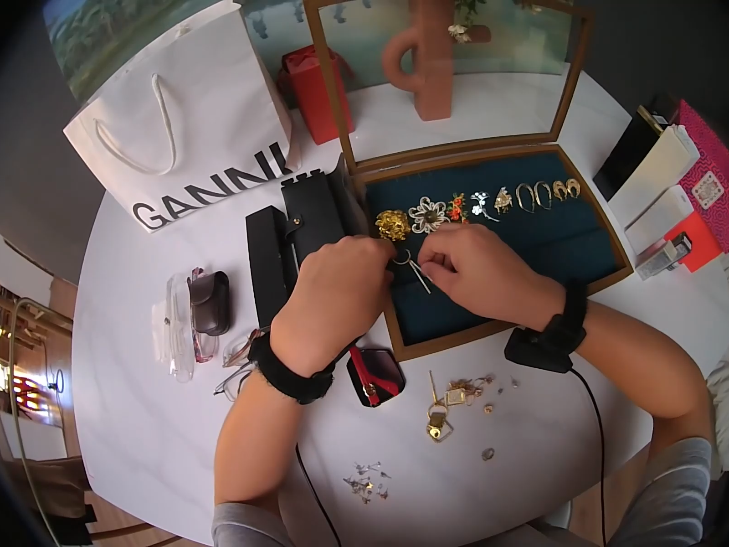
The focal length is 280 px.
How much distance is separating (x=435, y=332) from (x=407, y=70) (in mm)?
398

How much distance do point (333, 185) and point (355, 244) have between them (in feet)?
0.608

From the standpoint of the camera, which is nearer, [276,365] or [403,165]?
[276,365]

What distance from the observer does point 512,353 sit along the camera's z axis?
0.235 meters

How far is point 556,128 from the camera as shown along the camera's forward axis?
1.088ft

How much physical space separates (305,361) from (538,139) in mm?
458

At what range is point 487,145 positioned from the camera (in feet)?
1.169

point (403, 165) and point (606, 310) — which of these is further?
point (403, 165)

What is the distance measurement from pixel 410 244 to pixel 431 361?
13.9cm

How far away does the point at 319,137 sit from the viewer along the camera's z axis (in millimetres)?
449

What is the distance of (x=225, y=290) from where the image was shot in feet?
1.135

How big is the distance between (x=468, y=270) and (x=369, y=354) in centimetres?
14.9

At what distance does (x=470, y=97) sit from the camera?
17.85 inches

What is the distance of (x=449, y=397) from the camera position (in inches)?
10.86

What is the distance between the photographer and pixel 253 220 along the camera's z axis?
1.221 ft

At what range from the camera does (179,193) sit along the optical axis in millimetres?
366

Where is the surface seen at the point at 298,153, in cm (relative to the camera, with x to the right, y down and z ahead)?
(-12.1, -21.2, 45.7)

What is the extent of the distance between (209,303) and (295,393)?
20.1 centimetres

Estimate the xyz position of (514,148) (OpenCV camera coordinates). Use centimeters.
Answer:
(23.0, -19.4, 35.7)

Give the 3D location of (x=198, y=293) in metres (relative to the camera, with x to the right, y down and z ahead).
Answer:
(-0.223, 0.027, 0.328)
